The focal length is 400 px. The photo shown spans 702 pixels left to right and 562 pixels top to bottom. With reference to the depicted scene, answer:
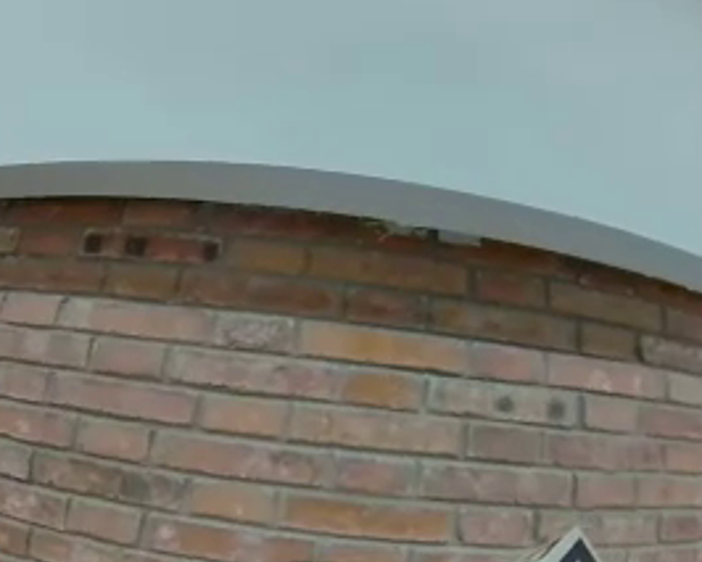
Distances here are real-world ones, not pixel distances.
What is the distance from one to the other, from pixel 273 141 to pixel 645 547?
2.600 ft

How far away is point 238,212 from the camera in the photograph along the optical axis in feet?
1.935

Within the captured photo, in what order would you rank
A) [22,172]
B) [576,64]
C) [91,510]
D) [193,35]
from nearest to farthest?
[91,510]
[22,172]
[193,35]
[576,64]

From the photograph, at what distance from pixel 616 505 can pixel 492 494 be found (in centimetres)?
21.7

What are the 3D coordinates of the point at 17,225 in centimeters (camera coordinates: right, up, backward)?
(-55.0, 12.1, -55.6)

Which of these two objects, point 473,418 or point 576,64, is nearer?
point 473,418

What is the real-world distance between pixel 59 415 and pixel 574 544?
0.612 metres

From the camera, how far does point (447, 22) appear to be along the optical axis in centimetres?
57.7

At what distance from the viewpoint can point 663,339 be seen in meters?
0.593

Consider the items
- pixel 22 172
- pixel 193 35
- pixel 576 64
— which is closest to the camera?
pixel 22 172

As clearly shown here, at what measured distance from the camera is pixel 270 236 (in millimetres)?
580

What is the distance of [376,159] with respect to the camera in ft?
1.545

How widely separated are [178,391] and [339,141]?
377mm

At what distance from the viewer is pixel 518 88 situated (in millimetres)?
541

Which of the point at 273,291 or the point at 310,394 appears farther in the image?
the point at 273,291

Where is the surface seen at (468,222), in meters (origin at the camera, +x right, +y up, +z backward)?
(0.154, 0.079, -0.533)

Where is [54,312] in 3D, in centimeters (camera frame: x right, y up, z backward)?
(-44.1, -2.8, -51.0)

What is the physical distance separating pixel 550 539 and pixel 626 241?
42.6 centimetres

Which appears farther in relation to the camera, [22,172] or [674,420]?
[674,420]

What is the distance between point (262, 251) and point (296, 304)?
9.4 centimetres

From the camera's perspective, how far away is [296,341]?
0.528 meters

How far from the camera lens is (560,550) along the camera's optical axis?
17.8cm

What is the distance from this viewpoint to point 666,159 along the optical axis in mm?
541
